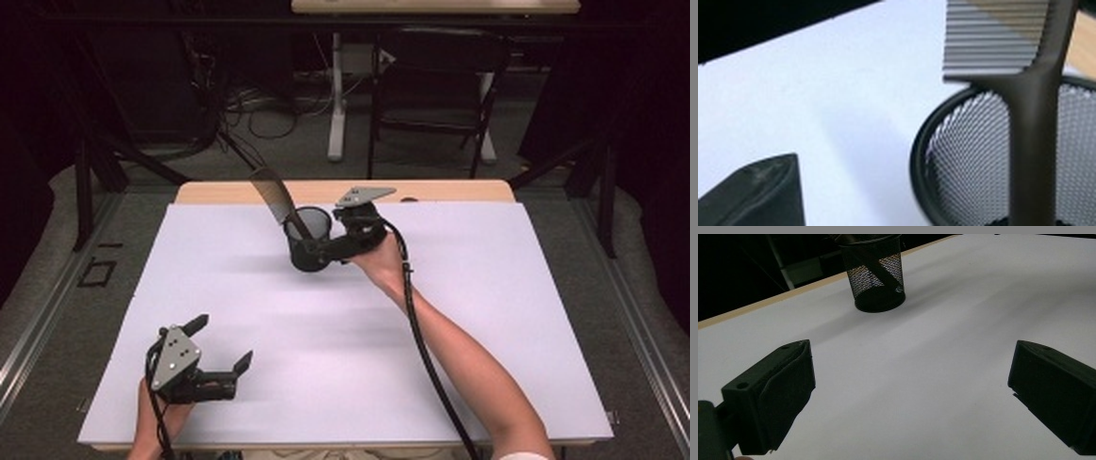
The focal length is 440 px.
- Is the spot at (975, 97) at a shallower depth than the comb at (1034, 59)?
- no
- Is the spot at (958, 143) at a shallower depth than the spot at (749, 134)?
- yes
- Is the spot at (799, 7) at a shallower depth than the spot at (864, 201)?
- no
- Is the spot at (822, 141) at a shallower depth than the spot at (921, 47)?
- yes
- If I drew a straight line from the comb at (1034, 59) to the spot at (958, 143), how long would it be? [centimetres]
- As the crow flies, the comb at (1034, 59) to the spot at (958, 143) is 5.5 centimeters.
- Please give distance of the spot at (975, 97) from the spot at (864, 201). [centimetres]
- The distance of the spot at (975, 97) from the spot at (864, 201) is about 12.3 centimeters.
